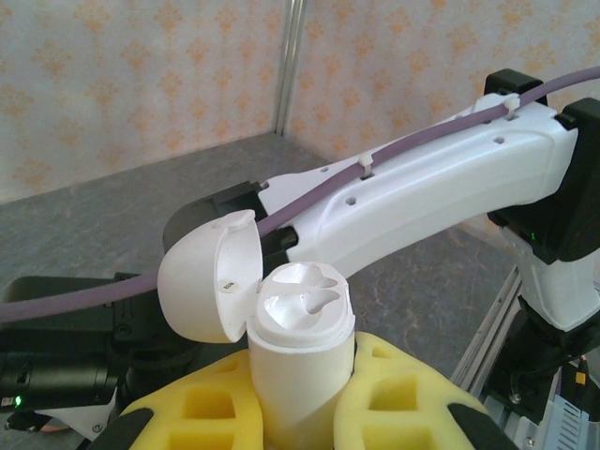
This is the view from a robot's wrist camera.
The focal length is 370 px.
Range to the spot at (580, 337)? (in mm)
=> The spot at (580, 337) has a depth from the camera of 444mm.
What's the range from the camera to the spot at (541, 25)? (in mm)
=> The spot at (541, 25) lies at roughly 633mm from the camera.
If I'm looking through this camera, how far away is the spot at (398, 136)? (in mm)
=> The distance between the lens and the spot at (398, 136) is 874mm.
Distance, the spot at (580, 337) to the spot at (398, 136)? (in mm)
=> In the real scene, the spot at (580, 337) and the spot at (398, 136) are separated by 563mm, point to point.
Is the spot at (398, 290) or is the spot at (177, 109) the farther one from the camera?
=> Of the spot at (398, 290) and the spot at (177, 109), the more remote from the camera is the spot at (177, 109).
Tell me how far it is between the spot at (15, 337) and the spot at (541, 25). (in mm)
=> The distance separating the spot at (15, 337) and the spot at (541, 25) is roughly 827mm.
